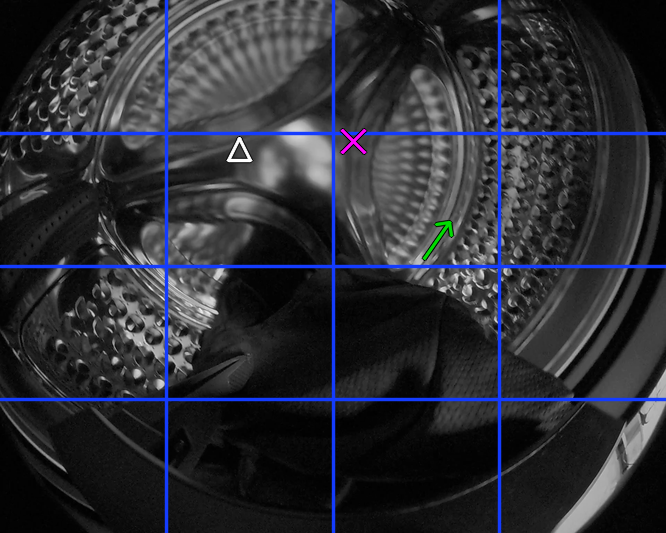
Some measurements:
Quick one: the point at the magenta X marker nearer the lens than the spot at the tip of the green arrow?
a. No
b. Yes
b

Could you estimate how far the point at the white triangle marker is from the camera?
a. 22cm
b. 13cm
b

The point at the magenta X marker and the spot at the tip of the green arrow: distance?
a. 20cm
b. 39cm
a

